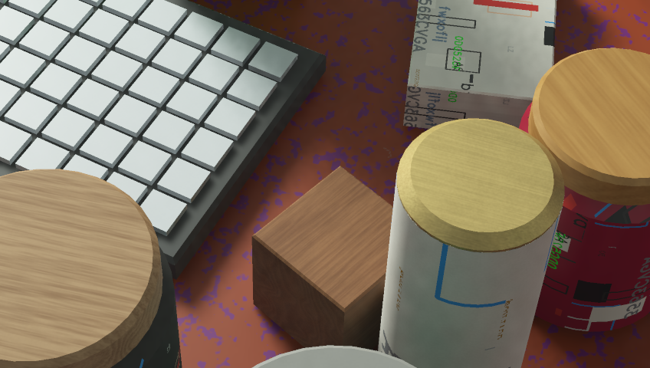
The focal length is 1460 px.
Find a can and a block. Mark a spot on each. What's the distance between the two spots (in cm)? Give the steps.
Can: pixel (468, 245), depth ≈ 44.3 cm
Block: pixel (326, 264), depth ≈ 53.8 cm
Gap in the image plane ≈ 4.5 cm
Depth gap = 53.8 - 44.3 = 9.5 cm
Distance = sqrt(gap in the image plane^2 + depth gap^2) = sqrt(4.5^2 + 9.5^2) = 10.5 cm
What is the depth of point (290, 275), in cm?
54.1
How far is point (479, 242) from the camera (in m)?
0.442
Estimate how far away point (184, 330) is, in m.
0.575
